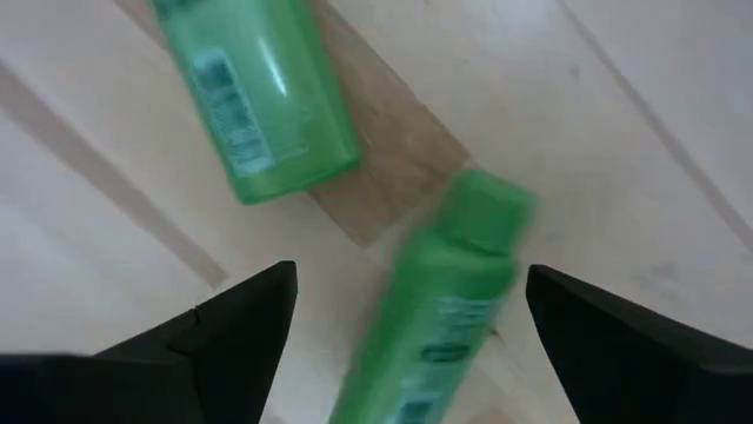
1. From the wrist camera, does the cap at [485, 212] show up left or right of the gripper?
Right.
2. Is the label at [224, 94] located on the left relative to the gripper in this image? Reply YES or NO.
YES.
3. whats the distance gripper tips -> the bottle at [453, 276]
About 1.2 centimetres.
